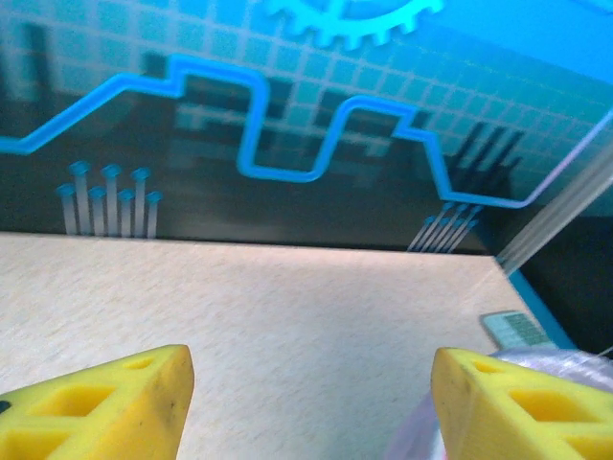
Can you tell if the spot at pixel (x=329, y=81) is closer to the camera than the spot at pixel (x=545, y=379)?
Nope
Can you tell if the spot at pixel (x=13, y=121) is closer to the camera than the spot at pixel (x=186, y=249)?
Yep
Can you tell if the spot at pixel (x=339, y=106) is closer to the camera than the spot at pixel (x=141, y=83)?
Nope
